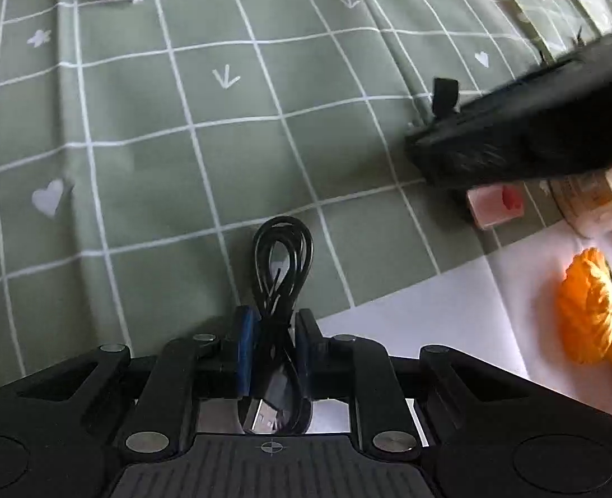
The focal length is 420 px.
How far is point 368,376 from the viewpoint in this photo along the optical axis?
8.5 centimetres

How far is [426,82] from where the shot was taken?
233mm

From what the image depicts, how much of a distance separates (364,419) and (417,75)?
21.7 centimetres

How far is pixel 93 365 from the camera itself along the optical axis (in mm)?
82

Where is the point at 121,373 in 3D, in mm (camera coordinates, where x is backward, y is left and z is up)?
(-83, 40, -28)

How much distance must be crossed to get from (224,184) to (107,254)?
0.189 feet

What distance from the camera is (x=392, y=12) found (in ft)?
0.804

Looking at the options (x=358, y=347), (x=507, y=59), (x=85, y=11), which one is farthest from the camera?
(x=507, y=59)

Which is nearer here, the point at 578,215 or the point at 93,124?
the point at 93,124

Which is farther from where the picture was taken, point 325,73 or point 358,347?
point 325,73

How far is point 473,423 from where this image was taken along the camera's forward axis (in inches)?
2.64

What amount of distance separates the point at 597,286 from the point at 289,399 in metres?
0.185

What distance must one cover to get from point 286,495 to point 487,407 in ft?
0.136

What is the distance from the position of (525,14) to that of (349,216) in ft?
0.948

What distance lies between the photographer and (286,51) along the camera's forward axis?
8.23 inches

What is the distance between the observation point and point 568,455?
0.055 metres

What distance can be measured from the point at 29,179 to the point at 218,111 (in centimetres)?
9.2

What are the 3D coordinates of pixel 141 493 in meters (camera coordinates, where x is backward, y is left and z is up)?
(-0.050, 0.023, -0.036)

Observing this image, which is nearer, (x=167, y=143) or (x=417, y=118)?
(x=167, y=143)

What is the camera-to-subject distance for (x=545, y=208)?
238 millimetres

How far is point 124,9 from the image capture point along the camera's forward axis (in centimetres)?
18.7

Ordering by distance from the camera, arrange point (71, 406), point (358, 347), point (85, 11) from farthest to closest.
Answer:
1. point (85, 11)
2. point (358, 347)
3. point (71, 406)

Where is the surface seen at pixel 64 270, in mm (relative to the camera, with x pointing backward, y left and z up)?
(-144, 93, -9)
